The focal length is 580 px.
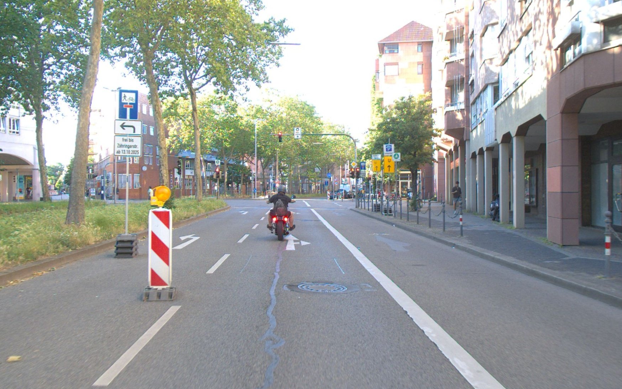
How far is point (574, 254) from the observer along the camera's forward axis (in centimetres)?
1247

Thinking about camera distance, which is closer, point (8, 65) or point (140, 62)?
point (140, 62)

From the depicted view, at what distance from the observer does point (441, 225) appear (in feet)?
78.0

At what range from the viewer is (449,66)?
36351 millimetres

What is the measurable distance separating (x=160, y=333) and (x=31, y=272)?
188 inches

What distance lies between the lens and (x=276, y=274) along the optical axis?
35.3 feet

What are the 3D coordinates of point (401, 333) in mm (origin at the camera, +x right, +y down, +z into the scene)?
(1013, 1471, 6409)

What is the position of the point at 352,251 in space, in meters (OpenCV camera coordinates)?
(1.07, 1.40, 14.94)

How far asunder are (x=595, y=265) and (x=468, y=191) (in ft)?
80.6

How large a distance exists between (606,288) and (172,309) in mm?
6404

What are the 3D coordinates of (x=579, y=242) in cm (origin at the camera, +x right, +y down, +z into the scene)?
(695, 119, 1476)

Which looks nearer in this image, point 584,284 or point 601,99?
point 584,284

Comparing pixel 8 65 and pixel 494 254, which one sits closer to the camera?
pixel 494 254

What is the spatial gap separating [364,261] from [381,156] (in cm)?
2473

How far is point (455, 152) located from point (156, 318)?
4024 cm

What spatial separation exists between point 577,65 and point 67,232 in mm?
13364

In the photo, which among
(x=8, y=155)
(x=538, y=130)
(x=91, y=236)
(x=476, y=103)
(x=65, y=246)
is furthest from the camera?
(x=8, y=155)

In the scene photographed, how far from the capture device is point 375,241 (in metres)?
17.8

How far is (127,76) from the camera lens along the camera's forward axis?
3200cm

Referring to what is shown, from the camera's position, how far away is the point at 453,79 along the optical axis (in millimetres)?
36072

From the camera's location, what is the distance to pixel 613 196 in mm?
18308

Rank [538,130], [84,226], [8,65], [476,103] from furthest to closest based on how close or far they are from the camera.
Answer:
1. [8,65]
2. [476,103]
3. [538,130]
4. [84,226]

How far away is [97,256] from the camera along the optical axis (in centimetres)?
1327
